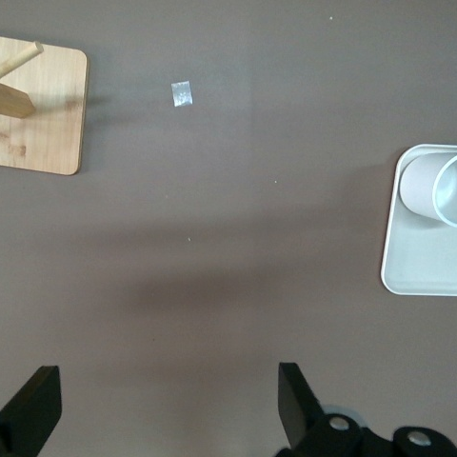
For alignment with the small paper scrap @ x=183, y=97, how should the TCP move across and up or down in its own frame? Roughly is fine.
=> left by 1 centimetre, up by 21 centimetres
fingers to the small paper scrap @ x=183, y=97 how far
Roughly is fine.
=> 40 centimetres
